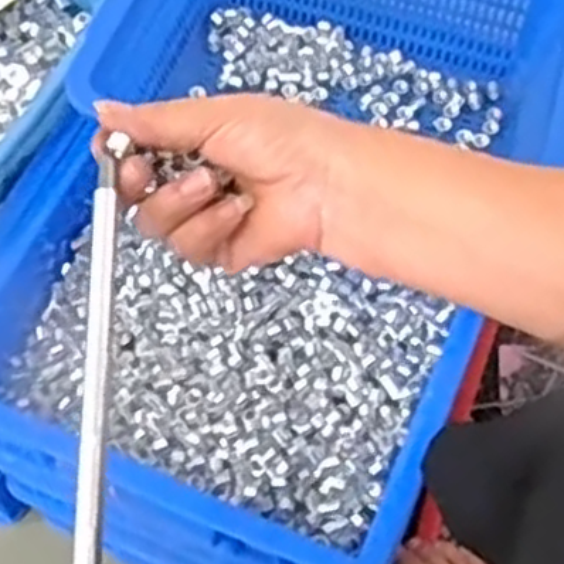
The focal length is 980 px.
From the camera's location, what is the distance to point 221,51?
74.9cm

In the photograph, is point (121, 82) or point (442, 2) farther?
point (442, 2)

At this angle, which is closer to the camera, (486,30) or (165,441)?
(165,441)

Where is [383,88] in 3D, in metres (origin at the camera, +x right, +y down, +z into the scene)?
(0.077, -0.147, 0.740)

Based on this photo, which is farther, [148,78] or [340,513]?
[148,78]

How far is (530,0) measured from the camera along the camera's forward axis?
690 mm

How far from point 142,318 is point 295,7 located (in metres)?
0.27

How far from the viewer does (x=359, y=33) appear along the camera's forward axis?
29.66 inches

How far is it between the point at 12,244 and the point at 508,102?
15.03 inches

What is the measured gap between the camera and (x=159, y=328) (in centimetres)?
67.2

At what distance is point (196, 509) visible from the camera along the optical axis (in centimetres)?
58.3

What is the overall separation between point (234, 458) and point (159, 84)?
27.1 cm

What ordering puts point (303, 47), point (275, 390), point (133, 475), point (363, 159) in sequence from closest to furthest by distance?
point (363, 159) → point (133, 475) → point (275, 390) → point (303, 47)

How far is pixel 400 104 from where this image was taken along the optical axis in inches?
28.86

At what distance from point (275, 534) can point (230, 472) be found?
0.06 meters

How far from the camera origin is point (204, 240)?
45.7 centimetres

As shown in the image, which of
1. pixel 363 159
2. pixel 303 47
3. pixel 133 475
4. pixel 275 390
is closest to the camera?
pixel 363 159

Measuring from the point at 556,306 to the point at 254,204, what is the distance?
145mm

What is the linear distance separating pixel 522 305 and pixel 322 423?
0.814 ft

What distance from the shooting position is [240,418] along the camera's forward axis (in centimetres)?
64.4

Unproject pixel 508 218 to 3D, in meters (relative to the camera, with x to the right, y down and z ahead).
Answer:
(0.097, -0.027, 0.420)

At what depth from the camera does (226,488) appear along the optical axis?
0.62m

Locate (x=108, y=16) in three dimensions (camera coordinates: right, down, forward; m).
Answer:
(-0.112, -0.172, 0.630)
